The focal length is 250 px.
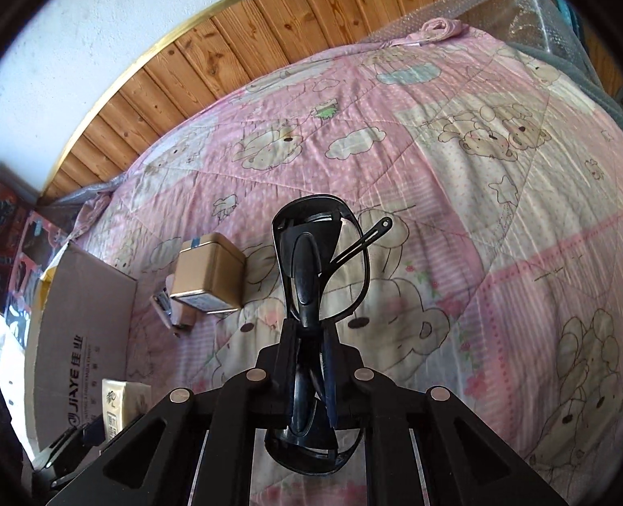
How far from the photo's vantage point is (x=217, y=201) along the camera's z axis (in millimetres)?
288

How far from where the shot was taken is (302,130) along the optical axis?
29.6 cm

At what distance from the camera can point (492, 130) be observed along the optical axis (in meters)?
0.19

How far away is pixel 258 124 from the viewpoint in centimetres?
35.3

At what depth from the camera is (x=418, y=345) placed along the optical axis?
0.14m

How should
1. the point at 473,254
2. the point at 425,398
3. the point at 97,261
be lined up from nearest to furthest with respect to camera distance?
the point at 425,398 → the point at 473,254 → the point at 97,261

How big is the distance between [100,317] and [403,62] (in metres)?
0.59

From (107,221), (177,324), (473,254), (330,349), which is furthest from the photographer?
(107,221)

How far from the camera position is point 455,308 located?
0.14m

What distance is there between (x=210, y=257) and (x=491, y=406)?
222 mm

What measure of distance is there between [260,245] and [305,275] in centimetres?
11.8

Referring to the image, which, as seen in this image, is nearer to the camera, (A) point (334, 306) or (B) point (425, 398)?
(B) point (425, 398)

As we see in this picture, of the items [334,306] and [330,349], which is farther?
[334,306]

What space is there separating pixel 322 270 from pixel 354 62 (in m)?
0.46

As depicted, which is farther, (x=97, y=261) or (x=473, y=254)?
(x=97, y=261)

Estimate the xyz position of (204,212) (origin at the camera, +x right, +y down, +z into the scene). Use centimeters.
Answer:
(-13.3, -5.1, 28.8)

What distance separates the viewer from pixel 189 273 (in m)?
0.18

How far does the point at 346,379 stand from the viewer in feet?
0.25

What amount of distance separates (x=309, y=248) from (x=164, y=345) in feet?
0.67

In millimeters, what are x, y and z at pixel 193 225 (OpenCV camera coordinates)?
(-147, -35, 284)

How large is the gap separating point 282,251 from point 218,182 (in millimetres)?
229

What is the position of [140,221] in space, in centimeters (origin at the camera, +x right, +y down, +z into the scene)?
(-30.4, -6.0, 36.7)

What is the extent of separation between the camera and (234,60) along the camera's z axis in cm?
39.7
